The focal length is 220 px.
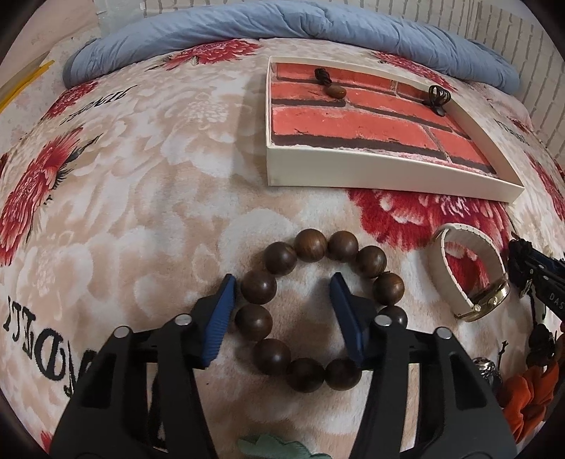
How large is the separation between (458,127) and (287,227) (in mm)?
357

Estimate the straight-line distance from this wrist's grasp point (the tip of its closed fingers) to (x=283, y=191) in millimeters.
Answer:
63

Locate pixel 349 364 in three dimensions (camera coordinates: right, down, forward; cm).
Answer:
(3.2, 6.8, 8.7)

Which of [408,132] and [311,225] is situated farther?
[408,132]

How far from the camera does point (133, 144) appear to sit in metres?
0.185

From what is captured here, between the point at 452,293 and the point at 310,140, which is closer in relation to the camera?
the point at 452,293

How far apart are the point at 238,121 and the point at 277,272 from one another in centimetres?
16.0

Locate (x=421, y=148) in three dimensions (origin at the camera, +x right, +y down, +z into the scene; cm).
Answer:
(15.4, -8.5, 19.7)

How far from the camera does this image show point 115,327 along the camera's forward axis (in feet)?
0.316

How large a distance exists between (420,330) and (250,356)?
103 millimetres

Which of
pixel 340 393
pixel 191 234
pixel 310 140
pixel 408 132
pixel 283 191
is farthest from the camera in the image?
pixel 408 132

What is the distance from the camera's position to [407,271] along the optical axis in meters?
0.126

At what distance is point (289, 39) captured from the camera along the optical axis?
47.0cm

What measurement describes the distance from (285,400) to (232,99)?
28.4 cm

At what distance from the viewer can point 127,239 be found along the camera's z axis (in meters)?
0.128

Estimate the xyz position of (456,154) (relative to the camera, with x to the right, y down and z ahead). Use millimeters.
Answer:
(224, -90, 203)

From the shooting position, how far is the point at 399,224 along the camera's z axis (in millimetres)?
146

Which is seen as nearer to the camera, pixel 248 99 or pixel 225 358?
pixel 225 358

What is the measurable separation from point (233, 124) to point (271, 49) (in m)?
0.377

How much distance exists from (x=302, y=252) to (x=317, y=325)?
4.2 centimetres

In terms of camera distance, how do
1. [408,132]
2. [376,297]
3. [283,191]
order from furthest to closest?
[408,132], [283,191], [376,297]

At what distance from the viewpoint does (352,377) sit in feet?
0.269

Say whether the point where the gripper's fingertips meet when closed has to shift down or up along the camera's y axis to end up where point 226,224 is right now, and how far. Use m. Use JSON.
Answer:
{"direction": "up", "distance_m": 0.035}

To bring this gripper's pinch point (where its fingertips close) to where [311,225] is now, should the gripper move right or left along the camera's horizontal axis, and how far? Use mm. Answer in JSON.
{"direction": "right", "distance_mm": 19}

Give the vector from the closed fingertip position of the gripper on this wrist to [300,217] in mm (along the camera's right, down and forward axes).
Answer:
(12, -40, 15)

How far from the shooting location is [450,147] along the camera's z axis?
0.687ft

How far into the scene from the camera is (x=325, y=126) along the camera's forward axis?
0.649 ft
